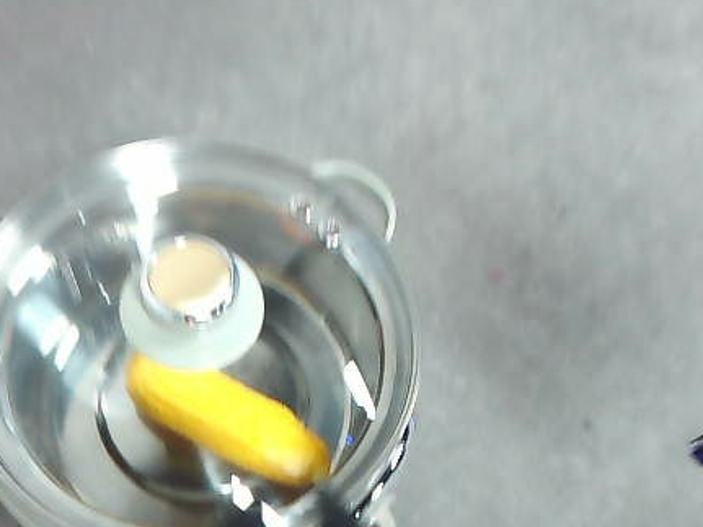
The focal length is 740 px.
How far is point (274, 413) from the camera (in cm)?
43.4
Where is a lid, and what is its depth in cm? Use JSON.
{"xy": [53, 294], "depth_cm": 42.0}
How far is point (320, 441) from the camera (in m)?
0.45
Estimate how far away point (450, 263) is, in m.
0.59
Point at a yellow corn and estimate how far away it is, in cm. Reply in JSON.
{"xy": [227, 420], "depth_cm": 42.5}
